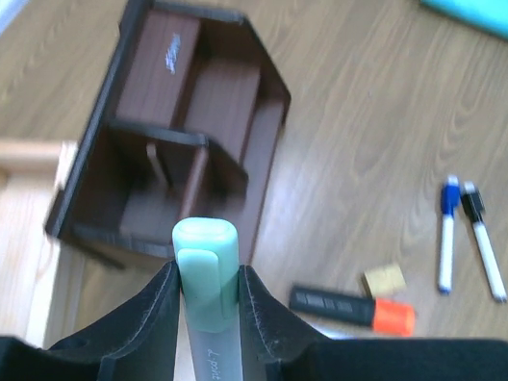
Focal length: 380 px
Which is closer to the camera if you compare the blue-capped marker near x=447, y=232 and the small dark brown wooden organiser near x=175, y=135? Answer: the small dark brown wooden organiser
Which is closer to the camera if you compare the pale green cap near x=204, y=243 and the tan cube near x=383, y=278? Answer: the pale green cap
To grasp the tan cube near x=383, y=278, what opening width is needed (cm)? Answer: 3.5cm
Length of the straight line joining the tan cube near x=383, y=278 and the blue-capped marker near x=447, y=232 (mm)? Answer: 77mm
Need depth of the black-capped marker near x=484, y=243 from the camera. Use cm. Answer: 34.1cm
